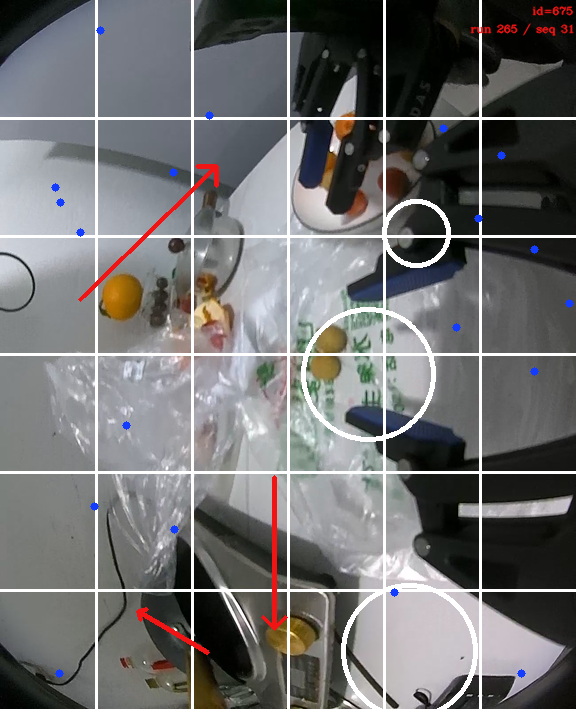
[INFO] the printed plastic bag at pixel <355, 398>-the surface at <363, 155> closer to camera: the surface at <363, 155>
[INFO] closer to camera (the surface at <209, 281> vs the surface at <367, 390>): the surface at <367, 390>
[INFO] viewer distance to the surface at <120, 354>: 328 millimetres
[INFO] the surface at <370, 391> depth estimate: 216 millimetres
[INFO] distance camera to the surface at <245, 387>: 264 millimetres
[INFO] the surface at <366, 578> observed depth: 182 millimetres
